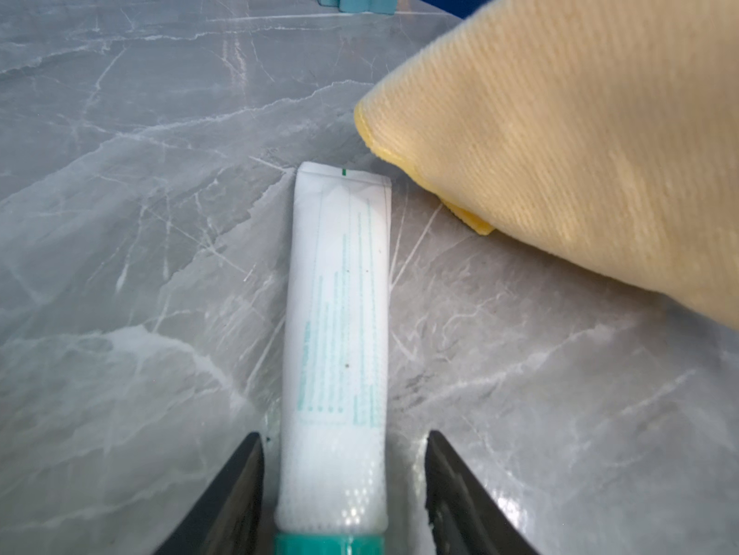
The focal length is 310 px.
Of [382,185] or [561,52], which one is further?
[382,185]

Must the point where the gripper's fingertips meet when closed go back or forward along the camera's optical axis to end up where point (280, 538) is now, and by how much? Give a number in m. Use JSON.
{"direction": "back", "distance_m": 0.017}

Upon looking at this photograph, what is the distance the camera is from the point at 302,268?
0.378ft

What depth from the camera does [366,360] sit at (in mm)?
97

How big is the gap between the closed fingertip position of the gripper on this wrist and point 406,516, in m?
0.026

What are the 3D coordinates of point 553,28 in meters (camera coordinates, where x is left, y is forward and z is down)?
(-0.053, 0.094, -0.068)

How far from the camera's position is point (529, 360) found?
0.134 metres

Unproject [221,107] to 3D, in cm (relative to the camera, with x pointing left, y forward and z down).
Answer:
(8.6, 17.3, -9.3)

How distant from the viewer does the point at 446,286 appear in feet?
0.472

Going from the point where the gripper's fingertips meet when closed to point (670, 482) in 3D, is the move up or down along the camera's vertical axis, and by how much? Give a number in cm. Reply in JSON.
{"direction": "down", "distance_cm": 2.2}

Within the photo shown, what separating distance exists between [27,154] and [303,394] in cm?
16.7

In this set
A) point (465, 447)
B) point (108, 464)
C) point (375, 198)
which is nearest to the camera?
point (108, 464)

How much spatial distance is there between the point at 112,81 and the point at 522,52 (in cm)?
20.9

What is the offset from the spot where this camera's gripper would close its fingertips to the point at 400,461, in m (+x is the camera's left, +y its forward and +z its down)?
(-0.017, 0.008, 0.007)

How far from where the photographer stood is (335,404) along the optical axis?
9.0cm

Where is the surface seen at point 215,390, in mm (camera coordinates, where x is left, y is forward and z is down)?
(53, 103, 36)

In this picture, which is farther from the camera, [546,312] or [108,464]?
[546,312]

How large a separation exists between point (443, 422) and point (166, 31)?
0.912ft

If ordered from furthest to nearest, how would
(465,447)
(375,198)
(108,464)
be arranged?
1. (375,198)
2. (465,447)
3. (108,464)

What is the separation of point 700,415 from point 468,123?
152mm

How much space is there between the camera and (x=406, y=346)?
124mm

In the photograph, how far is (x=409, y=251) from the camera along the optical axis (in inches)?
5.87

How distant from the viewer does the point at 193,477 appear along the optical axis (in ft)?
0.298

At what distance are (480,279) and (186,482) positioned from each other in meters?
0.134

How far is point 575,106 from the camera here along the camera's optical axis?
0.102 m

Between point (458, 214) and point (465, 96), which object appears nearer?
point (465, 96)
